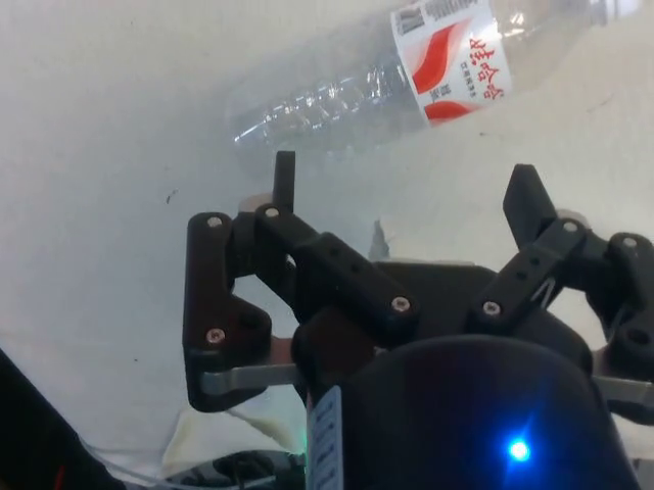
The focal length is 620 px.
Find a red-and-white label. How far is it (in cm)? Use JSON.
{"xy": [448, 41], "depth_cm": 31.2}
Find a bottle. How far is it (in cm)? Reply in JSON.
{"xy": [416, 66], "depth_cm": 31.8}
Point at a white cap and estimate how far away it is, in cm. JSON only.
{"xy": [614, 14], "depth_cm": 31.5}
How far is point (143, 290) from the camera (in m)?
0.528
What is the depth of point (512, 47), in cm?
31.4
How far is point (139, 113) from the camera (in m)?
0.408
